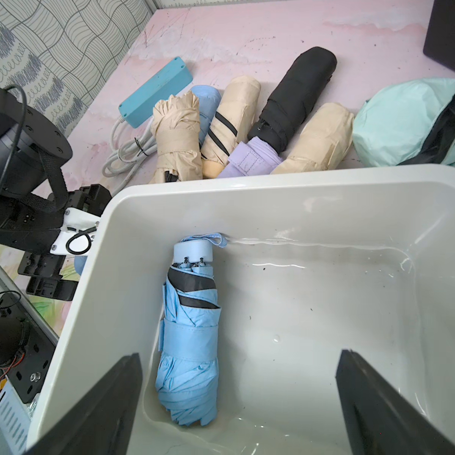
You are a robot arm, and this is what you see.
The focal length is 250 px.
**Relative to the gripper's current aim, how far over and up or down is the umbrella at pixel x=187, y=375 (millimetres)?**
49 mm left; 148 mm down.

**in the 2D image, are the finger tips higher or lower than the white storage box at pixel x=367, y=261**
Lower.

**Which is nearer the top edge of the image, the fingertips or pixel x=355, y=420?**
The fingertips.

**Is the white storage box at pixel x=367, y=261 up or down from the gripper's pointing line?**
Down.

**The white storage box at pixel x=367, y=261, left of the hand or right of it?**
Right.

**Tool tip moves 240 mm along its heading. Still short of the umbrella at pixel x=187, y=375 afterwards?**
No.

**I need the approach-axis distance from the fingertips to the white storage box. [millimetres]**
173 mm.

